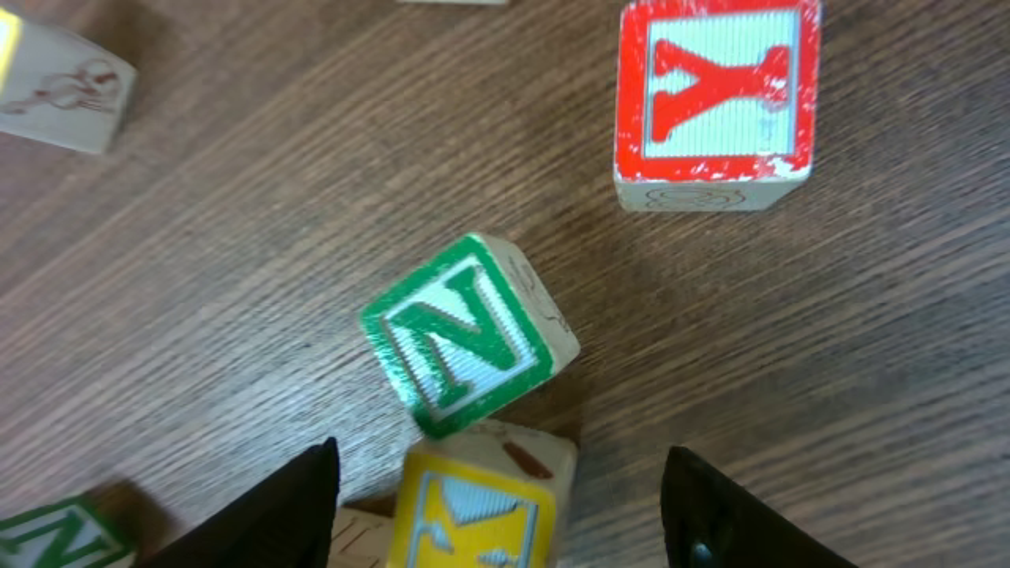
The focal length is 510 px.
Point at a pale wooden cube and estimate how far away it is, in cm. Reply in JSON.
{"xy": [65, 79], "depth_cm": 14.0}
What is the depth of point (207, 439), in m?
0.147
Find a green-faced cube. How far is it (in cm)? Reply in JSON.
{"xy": [471, 338], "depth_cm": 9.3}
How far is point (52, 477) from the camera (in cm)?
16.4
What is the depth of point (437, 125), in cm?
12.9
